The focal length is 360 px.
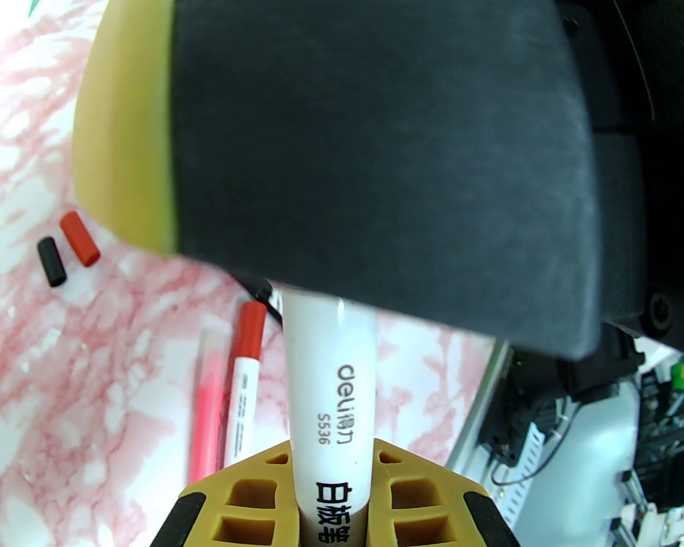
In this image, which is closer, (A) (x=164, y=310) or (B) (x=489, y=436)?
(A) (x=164, y=310)

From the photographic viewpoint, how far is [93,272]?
7.66 inches

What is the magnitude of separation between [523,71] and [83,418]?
9.18 inches

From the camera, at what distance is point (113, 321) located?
0.191m

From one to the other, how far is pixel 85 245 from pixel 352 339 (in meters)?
0.209

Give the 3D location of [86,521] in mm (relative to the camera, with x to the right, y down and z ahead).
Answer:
(-144, 145, 129)

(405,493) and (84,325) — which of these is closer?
(405,493)

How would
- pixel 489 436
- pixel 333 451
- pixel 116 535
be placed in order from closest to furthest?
pixel 333 451
pixel 116 535
pixel 489 436

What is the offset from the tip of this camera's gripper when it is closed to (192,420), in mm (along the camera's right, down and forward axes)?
(-79, 42, 101)

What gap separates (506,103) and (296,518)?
7.1 centimetres

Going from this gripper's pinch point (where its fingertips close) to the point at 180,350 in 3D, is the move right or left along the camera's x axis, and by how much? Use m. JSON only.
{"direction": "left", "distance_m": 0.089}

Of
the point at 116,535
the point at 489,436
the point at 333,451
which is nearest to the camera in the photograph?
the point at 333,451

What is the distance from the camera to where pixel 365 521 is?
2.25 inches

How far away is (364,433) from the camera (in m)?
0.055

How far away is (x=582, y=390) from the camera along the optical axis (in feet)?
0.857

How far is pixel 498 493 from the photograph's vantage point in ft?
0.909

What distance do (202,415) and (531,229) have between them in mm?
206

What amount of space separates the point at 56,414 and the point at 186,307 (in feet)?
0.378

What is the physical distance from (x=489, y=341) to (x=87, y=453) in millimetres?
369

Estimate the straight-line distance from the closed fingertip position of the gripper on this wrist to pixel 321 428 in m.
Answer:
0.045

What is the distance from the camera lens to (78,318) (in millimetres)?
179

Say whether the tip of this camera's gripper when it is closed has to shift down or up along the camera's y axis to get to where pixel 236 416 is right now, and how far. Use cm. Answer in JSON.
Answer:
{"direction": "down", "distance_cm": 3.7}

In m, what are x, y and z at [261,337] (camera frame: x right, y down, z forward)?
(-0.044, 0.040, 0.225)

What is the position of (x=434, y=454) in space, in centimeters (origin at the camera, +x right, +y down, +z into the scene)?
(8.6, 14.9, 26.4)

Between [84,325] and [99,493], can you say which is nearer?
[99,493]

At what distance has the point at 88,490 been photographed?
0.140 m

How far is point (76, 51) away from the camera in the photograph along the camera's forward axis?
0.240m
